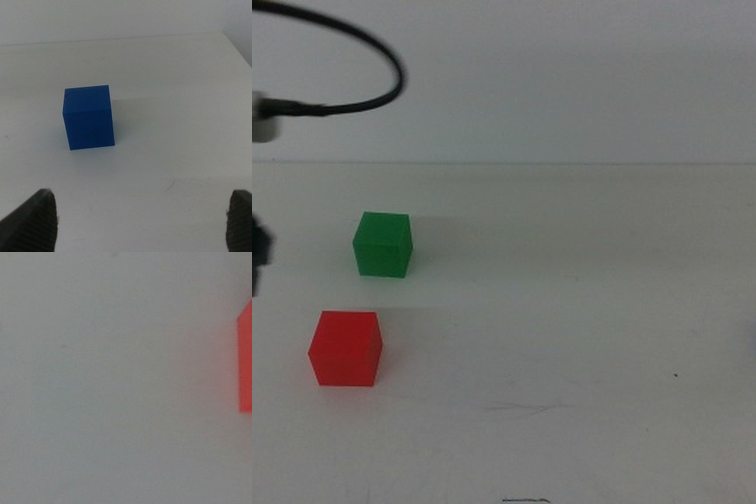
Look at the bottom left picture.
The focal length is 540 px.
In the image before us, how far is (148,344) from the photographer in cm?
28.3

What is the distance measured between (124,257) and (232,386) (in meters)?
0.088

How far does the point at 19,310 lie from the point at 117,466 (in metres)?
0.097

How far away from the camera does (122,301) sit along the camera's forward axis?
0.938 feet

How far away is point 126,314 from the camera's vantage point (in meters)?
0.285

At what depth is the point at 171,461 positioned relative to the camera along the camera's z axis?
0.279m

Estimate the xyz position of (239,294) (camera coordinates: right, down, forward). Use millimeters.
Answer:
(59, -44, 281)

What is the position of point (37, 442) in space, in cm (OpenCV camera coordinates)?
(-4.6, 3.4, 28.4)

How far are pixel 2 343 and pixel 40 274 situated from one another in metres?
0.042

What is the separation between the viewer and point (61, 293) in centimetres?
28.8

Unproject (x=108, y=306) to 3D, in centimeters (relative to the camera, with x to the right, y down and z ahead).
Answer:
(-0.9, -3.8, 28.6)

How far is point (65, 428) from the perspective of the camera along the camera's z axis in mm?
283

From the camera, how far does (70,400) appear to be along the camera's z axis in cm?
28.4

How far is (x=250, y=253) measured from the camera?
0.282m

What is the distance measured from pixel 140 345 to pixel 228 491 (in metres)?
0.088

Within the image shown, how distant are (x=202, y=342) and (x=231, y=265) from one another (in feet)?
0.140

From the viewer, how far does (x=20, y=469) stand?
0.284 m
